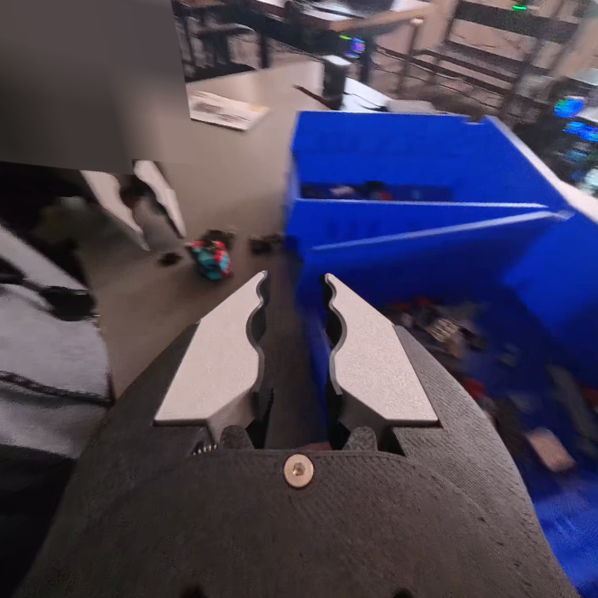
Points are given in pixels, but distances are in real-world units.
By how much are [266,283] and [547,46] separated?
3365mm

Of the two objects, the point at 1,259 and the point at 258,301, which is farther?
the point at 1,259

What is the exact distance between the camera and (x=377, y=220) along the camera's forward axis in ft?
0.89

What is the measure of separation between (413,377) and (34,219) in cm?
51.8

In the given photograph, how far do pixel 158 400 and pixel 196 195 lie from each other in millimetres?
421

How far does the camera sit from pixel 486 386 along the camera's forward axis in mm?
251

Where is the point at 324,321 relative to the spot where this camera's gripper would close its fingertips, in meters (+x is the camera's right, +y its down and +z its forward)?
(0.030, 0.040, 0.125)

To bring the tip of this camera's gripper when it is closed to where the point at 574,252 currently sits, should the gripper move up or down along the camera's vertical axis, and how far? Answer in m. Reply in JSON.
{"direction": "up", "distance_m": 0.033}

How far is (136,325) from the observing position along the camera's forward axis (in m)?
0.28

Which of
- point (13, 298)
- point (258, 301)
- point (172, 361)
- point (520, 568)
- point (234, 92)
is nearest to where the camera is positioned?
point (520, 568)

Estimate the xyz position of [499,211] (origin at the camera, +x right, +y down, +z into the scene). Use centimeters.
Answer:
(20.6, -9.0, 25.8)

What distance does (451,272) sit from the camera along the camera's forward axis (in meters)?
0.28

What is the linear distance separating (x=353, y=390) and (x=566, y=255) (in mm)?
333

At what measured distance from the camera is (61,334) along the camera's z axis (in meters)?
0.23

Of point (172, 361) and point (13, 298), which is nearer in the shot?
point (172, 361)

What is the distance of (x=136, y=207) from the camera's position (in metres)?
0.40

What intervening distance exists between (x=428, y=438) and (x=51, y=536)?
7.7 centimetres

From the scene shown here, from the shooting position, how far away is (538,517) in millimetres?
159

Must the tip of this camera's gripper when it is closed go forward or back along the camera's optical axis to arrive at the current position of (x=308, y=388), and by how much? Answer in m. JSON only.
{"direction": "forward", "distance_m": 0.096}

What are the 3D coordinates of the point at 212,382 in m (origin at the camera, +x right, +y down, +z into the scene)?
(-0.025, 0.024, 0.072)

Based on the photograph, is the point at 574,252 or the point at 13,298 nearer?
the point at 13,298

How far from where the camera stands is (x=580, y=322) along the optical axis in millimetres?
259

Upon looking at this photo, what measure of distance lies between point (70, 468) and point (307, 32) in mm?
1678

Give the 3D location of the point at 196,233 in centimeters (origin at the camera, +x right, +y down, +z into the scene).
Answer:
(-15.0, -9.5, 36.6)

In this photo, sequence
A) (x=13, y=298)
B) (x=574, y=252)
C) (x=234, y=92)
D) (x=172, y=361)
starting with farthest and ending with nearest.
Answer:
(x=234, y=92) > (x=574, y=252) > (x=13, y=298) > (x=172, y=361)

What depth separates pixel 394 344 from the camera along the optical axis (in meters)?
0.09

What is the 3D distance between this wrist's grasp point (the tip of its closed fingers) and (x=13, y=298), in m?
0.24
